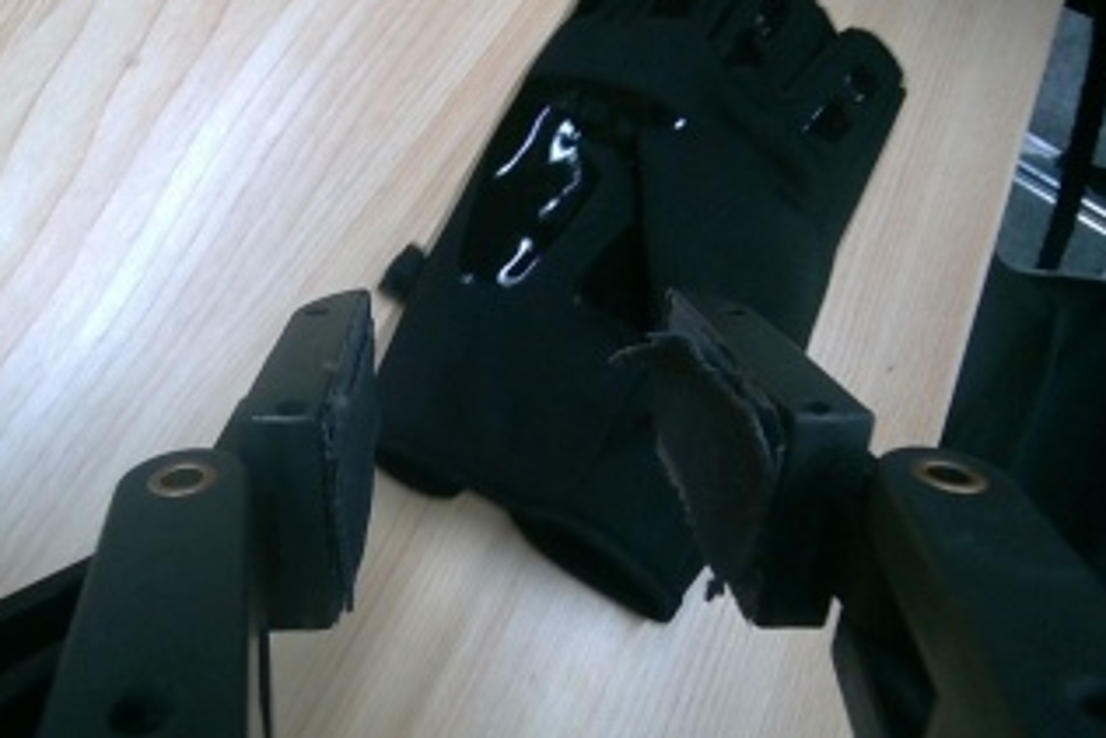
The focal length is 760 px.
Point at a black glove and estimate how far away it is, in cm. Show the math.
Position in the image: (680, 159)
Endpoints: (474, 175), (808, 329)
Apparent span = √((808 − 474)² + (329 − 175)²) = 368 px
True span ≈ 9.2 cm
Depth = focal length × true span ÷ apparent span = 760 × 9.2 ÷ 368 = 19.0 cm
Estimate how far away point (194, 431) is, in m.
0.17
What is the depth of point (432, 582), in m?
0.17
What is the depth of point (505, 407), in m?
0.17
